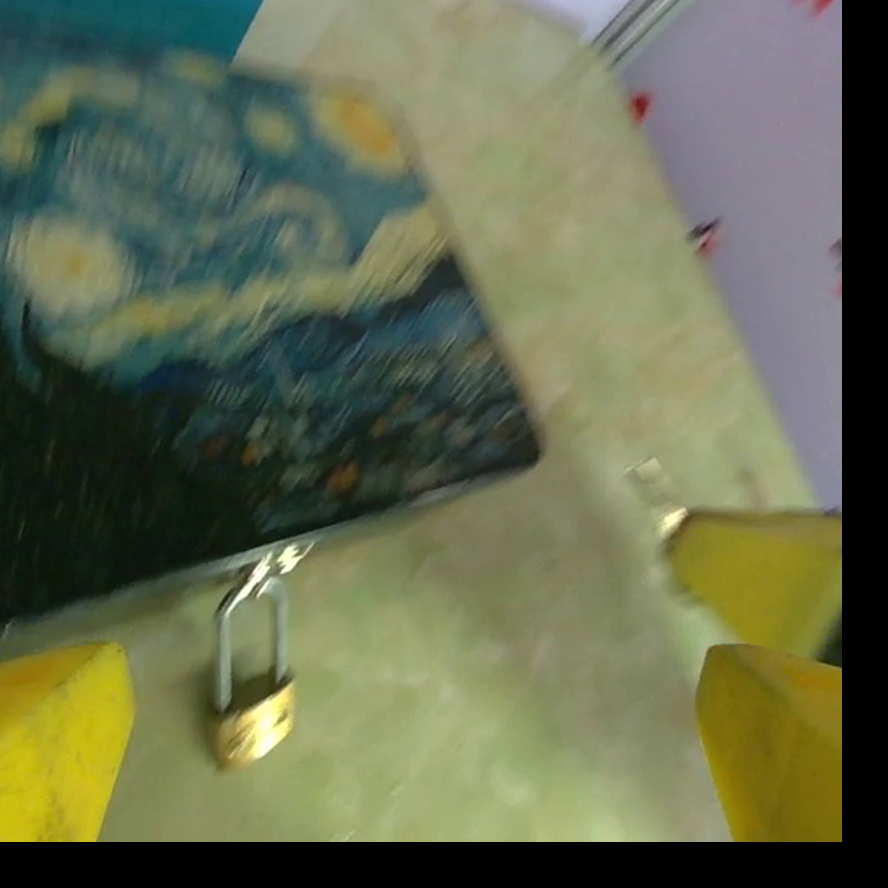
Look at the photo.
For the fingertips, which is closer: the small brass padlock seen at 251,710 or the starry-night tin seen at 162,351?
starry-night tin

